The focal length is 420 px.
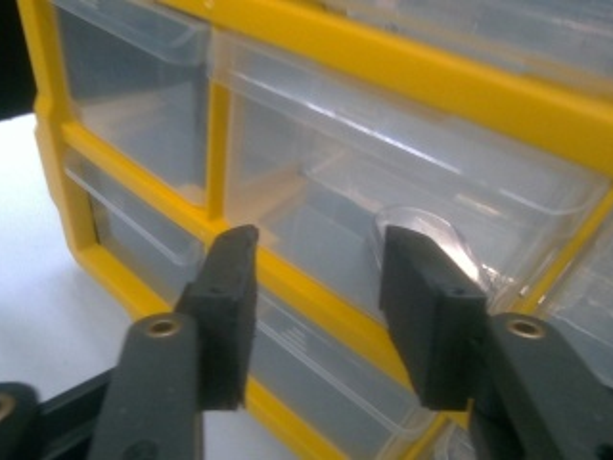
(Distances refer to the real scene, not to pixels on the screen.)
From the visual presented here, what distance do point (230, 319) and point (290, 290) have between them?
9.4 centimetres

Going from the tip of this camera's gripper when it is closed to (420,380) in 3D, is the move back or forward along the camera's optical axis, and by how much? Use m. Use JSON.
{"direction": "back", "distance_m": 0.030}

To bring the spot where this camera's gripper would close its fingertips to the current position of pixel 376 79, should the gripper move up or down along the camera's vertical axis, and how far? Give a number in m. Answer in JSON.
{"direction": "up", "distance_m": 0.046}

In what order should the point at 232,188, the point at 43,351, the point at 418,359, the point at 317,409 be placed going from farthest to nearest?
the point at 43,351 > the point at 317,409 > the point at 232,188 > the point at 418,359

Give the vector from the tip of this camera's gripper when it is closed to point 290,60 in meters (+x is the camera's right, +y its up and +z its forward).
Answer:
(-0.007, 0.056, 0.009)

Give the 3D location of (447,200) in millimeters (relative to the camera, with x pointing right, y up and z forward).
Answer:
(31, 7, 95)

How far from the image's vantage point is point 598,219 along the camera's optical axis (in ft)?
0.31

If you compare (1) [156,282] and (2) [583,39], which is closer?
(2) [583,39]

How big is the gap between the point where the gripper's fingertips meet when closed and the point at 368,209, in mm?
24

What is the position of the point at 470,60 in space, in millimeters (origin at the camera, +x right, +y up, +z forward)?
(38, 40, 99)

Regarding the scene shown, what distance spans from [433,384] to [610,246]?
0.175 ft

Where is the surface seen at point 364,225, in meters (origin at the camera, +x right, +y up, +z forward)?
(0.018, 0.001, 0.131)

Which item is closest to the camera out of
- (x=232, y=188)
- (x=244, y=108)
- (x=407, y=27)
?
(x=407, y=27)

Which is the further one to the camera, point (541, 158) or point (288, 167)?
point (288, 167)

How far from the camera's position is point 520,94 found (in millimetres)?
92

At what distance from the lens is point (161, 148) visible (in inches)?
7.60

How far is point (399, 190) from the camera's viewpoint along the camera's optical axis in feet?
0.35

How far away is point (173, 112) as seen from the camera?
0.18 meters

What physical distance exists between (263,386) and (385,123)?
171mm

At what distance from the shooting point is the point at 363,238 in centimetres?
13.6

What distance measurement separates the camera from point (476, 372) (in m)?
0.07

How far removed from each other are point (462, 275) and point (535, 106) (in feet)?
0.13

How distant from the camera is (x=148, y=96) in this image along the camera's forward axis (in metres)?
0.18

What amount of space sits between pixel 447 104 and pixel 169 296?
207mm

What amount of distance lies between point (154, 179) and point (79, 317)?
12.9 centimetres

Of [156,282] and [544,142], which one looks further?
[156,282]

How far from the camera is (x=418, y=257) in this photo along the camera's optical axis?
0.293 feet
